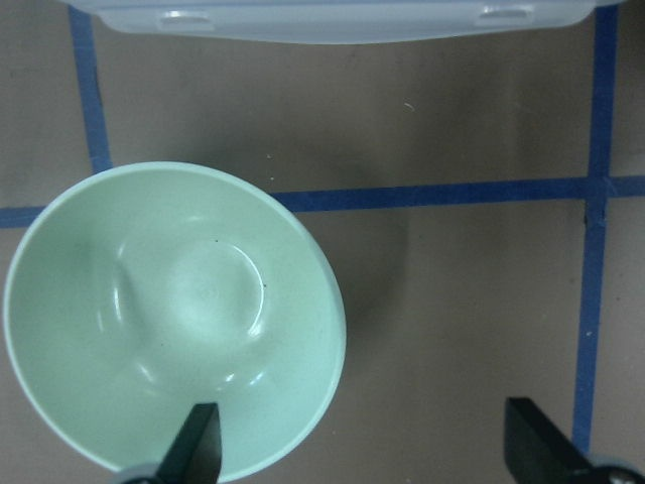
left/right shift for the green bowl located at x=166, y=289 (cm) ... left by 9.0
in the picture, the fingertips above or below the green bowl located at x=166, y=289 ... below
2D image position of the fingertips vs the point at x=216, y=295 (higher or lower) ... lower
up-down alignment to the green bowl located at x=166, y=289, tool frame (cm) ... up by 2.9
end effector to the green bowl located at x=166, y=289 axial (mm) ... 73
